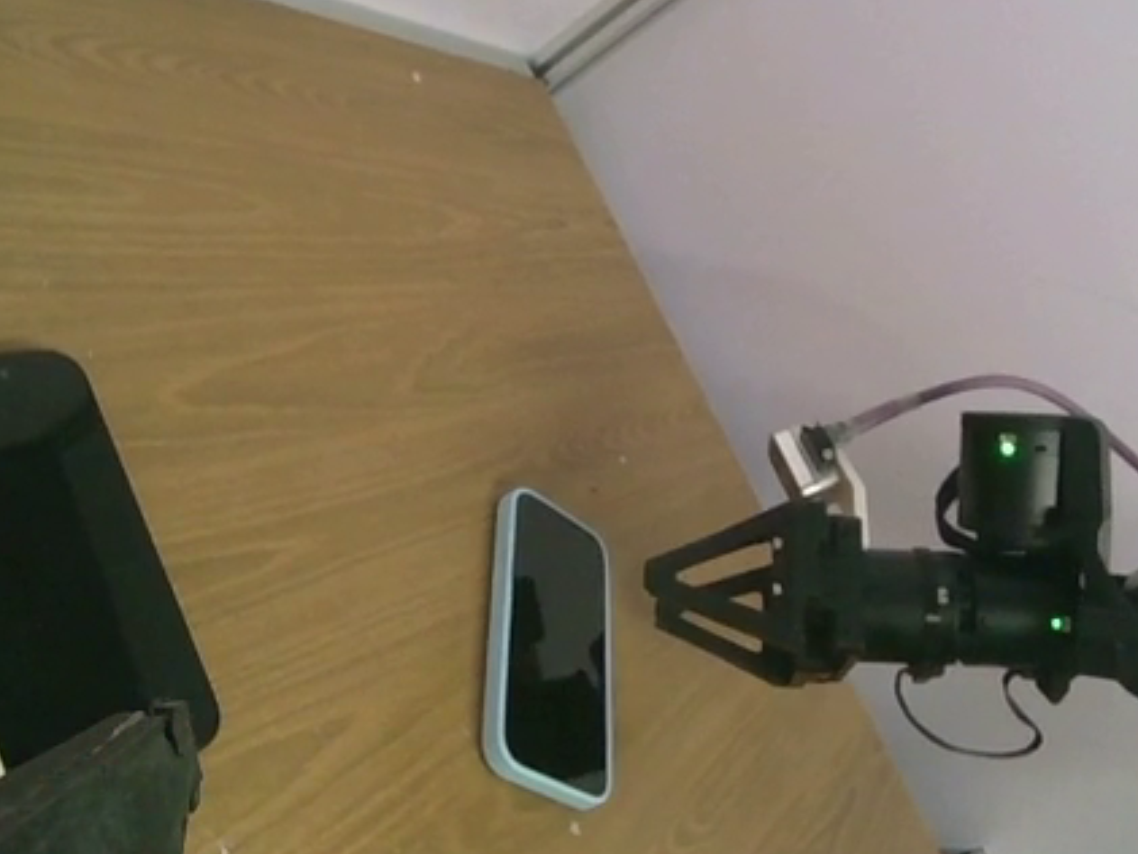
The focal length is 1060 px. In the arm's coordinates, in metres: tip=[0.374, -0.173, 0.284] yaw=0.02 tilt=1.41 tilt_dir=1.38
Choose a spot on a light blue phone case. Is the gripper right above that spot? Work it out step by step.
Light blue phone case: at (498, 752)
Where the gripper would land: below the image
Error right in the image: about 0.200 m
Error up in the image: about 0.191 m
Image right, in the arm's axes = (cos(yaw), sin(yaw)) = (cos(0.02), sin(0.02)) = (1.000, 0.020)
Image up, in the arm's axes = (-sin(yaw), cos(yaw)) = (-0.020, 1.000)
Move = error right * image right + error up * image up = 0.200 * (1.000, 0.020) + 0.191 * (-0.020, 1.000) = (0.196, 0.195) m
Goal = tip + move = (0.374, -0.173) + (0.196, 0.195) = (0.570, 0.022) m
Distance to move = sqrt(0.196^2 + 0.195^2) = 0.276 m
Lined up (within 0.02 m)? 0.276 >= 0.02, so no
